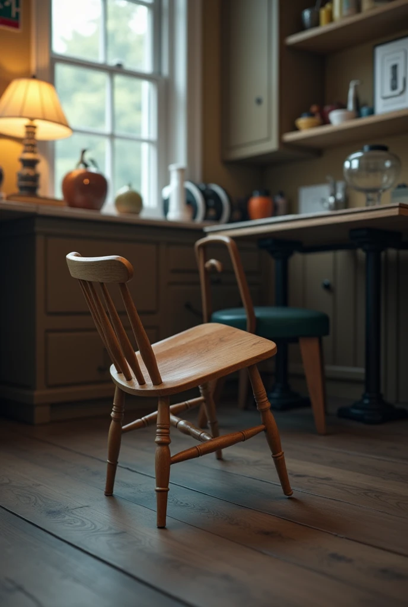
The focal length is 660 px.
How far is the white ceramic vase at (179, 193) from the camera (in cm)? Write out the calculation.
Edge pixels: (178, 164), (178, 221)
Physical size ≈ 29.6 cm
Size in the image = 221 - 164 = 57 px
Distance = focal length * physical size / size in the image = 660 * 29.6 / 57 = 342.7 cm
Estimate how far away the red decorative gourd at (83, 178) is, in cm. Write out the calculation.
Edge pixels: (84, 149), (85, 209)
Physical size ≈ 27.0 cm
Size in the image = sqrt((85 - 84)^2 + (209 - 149)^2) = 60 px
Distance = focal length * physical size / size in the image = 660 * 27.0 / 60 = 297.0 cm
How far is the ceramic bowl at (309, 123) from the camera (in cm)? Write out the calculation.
Edge pixels: (295, 125), (320, 120)
Physical size ≈ 13.2 cm
Size in the image = sqrt((320 - 295)^2 + (125 - 120)^2) = 25 px
Distance = focal length * physical size / size in the image = 660 * 13.2 / 25 = 348.5 cm
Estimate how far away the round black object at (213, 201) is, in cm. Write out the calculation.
Edge pixels: (212, 183), (221, 223)
Physical size ≈ 22.2 cm
Size in the image = sqrt((221 - 212)^2 + (223 - 183)^2) = 41 px
Distance = focal length * physical size / size in the image = 660 * 22.2 / 41 = 357.4 cm
